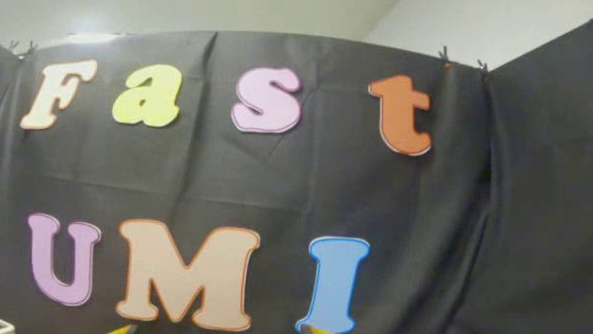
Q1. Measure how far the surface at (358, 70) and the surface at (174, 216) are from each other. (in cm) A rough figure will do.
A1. 73 cm

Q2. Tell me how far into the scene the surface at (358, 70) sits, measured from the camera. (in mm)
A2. 921 mm

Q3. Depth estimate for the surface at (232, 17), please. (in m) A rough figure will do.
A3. 1.92 m

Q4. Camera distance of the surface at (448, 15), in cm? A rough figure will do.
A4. 122 cm

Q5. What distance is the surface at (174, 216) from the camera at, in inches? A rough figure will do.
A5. 29 in

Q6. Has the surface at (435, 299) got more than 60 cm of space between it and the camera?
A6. yep

